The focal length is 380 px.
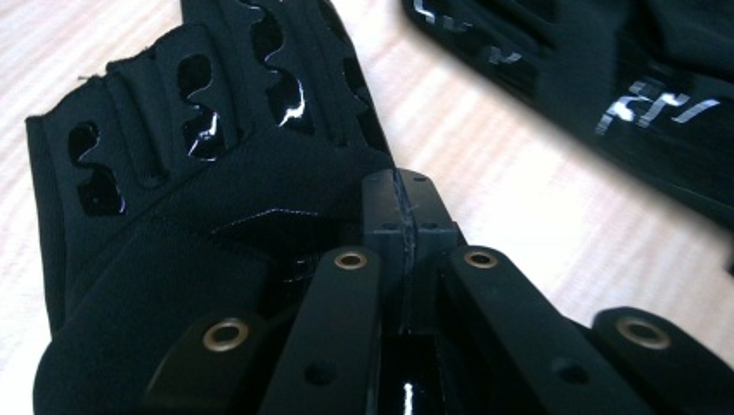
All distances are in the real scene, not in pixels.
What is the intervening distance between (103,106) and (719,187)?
182mm

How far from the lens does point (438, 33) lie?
12.9 centimetres

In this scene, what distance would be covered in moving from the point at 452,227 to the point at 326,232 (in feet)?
0.117

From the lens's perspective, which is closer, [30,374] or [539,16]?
[30,374]

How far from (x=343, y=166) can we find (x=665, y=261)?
10.7 centimetres

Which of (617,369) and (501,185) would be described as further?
(501,185)

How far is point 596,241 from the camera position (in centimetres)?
11.9

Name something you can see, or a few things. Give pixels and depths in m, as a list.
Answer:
- glove [208, 111]: 0.108 m

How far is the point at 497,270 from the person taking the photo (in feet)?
0.240

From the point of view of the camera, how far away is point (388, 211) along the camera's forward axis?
9.1 centimetres

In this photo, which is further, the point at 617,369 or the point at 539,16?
the point at 539,16

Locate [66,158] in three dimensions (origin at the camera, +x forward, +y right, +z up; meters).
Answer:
(0.098, -0.079, 0.013)

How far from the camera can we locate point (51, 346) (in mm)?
84

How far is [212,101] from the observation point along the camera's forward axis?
10.9cm

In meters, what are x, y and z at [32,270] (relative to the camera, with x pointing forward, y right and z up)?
(0.102, -0.092, -0.017)

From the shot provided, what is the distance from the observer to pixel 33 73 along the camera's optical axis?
121 mm

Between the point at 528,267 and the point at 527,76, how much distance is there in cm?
6.2

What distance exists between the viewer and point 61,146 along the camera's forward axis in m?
0.099
